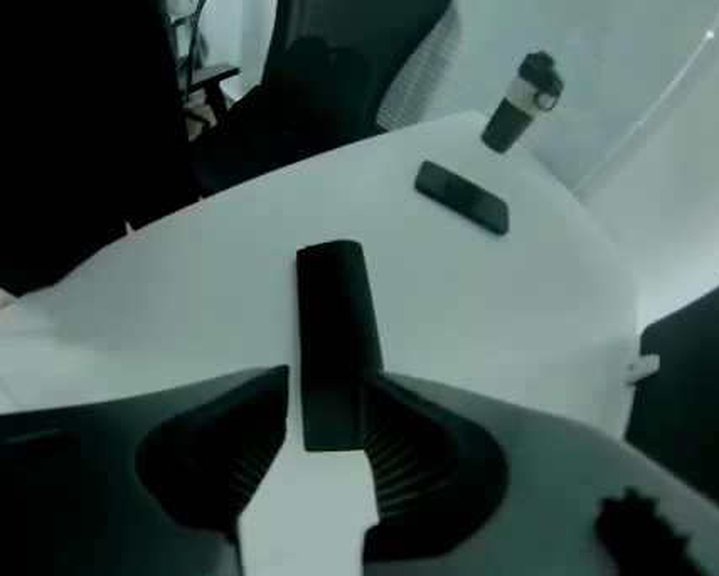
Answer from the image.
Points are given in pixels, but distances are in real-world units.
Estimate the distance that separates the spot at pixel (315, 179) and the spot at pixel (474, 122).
about 48 cm
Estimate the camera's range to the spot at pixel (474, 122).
about 51 cm
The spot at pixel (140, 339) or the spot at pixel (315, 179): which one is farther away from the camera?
the spot at pixel (315, 179)
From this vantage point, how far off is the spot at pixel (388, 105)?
about 75 cm
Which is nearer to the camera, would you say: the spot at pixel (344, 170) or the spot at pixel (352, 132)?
the spot at pixel (344, 170)
